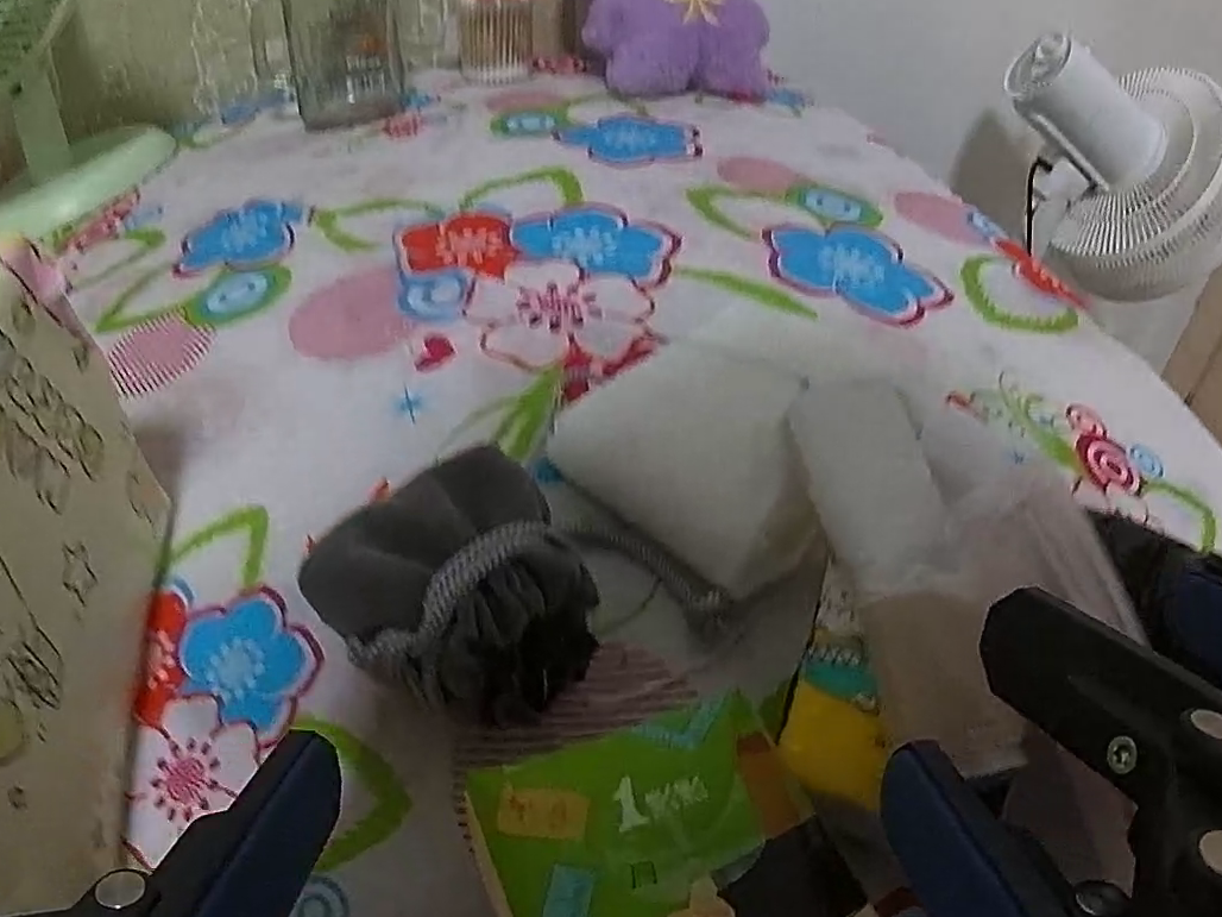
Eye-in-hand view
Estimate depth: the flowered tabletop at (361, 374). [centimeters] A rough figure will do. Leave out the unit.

23

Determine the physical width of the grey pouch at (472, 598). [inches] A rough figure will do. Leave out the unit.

2

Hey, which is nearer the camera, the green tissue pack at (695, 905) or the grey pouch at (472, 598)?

green tissue pack

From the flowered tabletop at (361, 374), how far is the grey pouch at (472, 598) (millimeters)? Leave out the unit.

133

